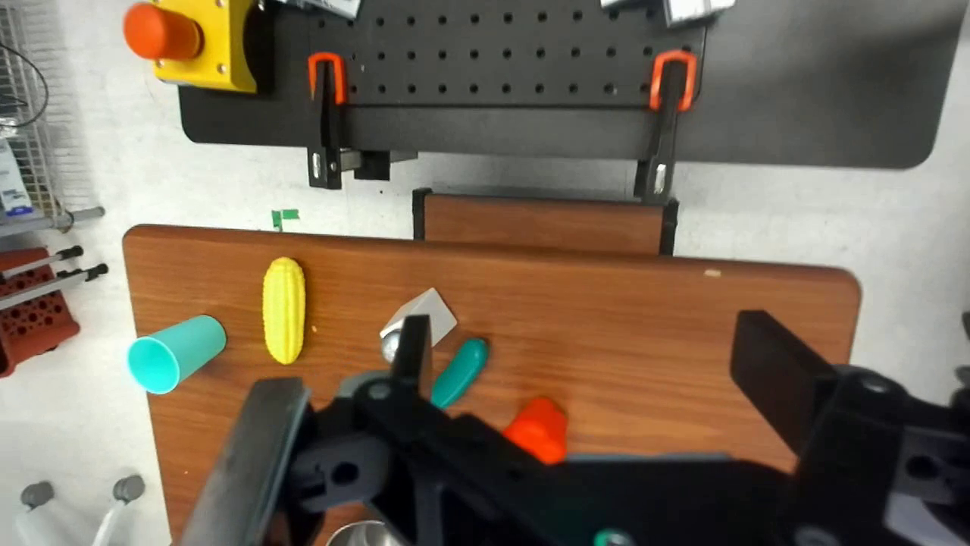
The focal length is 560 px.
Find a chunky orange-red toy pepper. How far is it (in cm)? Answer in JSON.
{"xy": [542, 431], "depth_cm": 39.2}
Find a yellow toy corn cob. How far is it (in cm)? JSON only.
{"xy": [284, 312], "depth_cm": 46.5}
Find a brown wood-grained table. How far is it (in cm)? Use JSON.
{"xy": [591, 302], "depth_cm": 42.2}
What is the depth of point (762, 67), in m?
0.392
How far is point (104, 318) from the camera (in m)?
1.581
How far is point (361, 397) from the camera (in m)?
0.112
